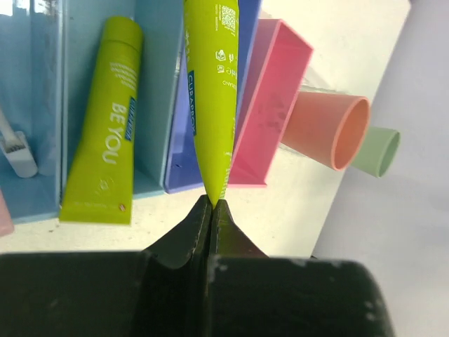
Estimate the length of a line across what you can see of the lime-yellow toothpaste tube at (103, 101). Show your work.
Real span ≈ 14.4 cm
Edge pixels: (94, 222), (110, 18)
Span in the image = √((110 − 94)² + (222 − 18)²) = 205 px
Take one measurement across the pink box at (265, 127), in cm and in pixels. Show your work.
Real span ≈ 17.0 cm
Edge pixels: (253, 185), (287, 26)
Span in the image = √((287 − 253)² + (185 − 26)²) = 163 px
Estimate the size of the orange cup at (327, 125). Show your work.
Real span ≈ 7.7 cm
Edge pixels: (315, 160), (339, 94)
Span in the image = √((339 − 315)² + (160 − 94)²) = 70 px
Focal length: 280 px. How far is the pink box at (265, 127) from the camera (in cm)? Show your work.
Distance = focal length × real span ÷ span in the image = 280 × 17.0 ÷ 163 = 29.2 cm
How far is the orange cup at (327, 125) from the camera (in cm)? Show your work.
Distance = focal length × real span ÷ span in the image = 280 × 7.7 ÷ 70 = 30.8 cm
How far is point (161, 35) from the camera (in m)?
0.20
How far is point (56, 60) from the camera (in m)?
0.14
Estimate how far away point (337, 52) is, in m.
0.48
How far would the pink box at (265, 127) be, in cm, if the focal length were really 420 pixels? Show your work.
Distance = focal length × real span ÷ span in the image = 420 × 17.0 ÷ 163 = 43.8 cm
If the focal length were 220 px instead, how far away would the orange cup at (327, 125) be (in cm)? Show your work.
Distance = focal length × real span ÷ span in the image = 220 × 7.7 ÷ 70 = 24.2 cm
